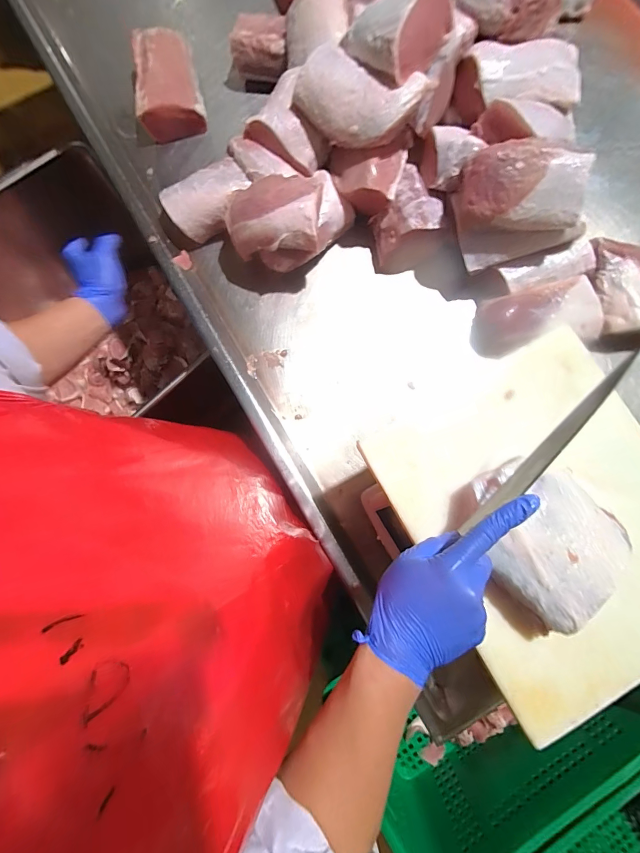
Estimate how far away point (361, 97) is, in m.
0.55
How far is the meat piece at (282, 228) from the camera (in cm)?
63.2
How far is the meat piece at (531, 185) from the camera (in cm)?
53.9
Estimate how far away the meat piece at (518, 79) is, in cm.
59.1
